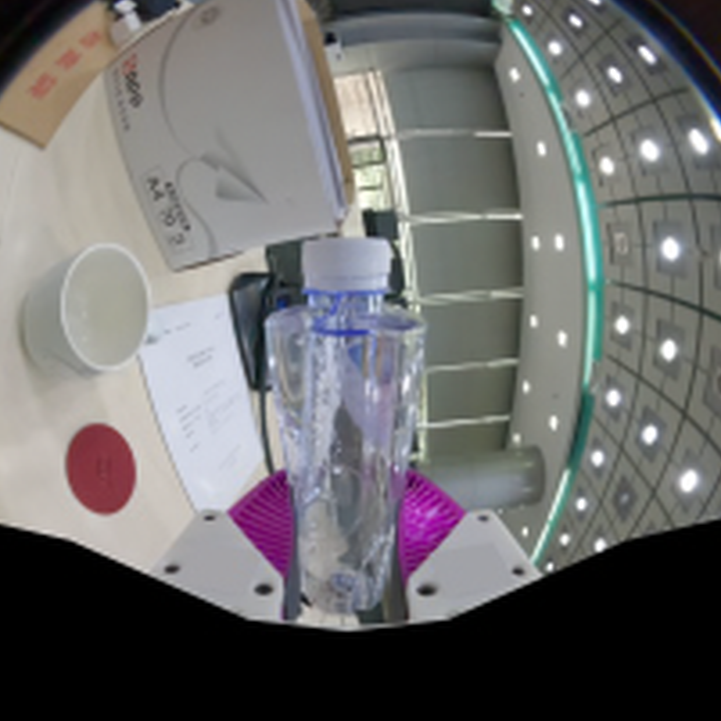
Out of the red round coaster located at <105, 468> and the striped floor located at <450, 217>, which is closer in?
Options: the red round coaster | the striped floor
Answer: the red round coaster
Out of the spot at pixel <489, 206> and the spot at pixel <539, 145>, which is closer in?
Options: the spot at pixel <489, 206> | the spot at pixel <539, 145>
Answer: the spot at pixel <539, 145>
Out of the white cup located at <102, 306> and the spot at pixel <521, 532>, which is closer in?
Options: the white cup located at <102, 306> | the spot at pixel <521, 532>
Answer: the white cup located at <102, 306>
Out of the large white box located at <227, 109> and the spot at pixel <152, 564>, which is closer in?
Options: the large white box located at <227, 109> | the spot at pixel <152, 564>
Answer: the large white box located at <227, 109>
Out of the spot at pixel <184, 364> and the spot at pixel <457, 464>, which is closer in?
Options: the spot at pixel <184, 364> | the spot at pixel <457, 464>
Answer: the spot at pixel <184, 364>
